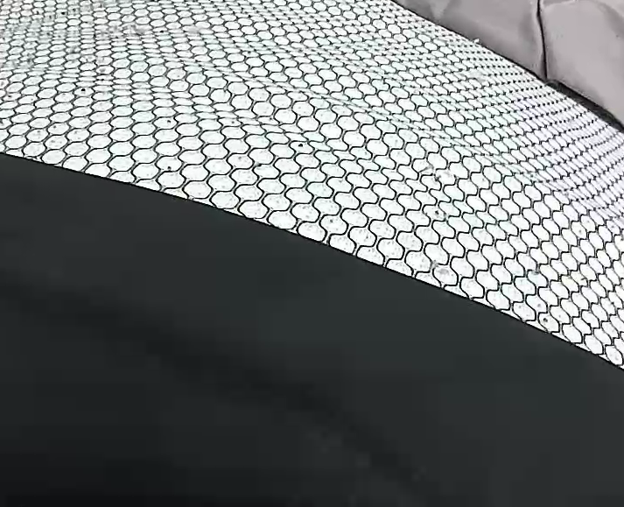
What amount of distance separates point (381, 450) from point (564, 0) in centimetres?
39.0

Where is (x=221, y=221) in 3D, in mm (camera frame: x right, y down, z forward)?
(-31, -11, 188)

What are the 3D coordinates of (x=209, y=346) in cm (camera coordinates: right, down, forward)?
(-2.9, 2.6, 15.2)

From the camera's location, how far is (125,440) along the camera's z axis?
0.13m

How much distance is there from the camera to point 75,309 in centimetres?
14.9

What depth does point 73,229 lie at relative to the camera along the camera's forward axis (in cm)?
17.1

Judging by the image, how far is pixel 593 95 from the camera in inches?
14.11

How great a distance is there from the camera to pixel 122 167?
199 mm

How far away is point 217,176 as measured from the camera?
0.21 m

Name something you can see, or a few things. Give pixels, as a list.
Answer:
- mattress (244, 99)

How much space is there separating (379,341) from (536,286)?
0.09 metres

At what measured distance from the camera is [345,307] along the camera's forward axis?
174 mm

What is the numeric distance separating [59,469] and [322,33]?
0.31 m

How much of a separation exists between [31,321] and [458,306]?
0.454 feet

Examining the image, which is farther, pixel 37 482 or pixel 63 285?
pixel 63 285

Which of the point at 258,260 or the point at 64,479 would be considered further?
the point at 258,260

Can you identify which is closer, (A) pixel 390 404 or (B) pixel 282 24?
(A) pixel 390 404

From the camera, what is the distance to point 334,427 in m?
0.14
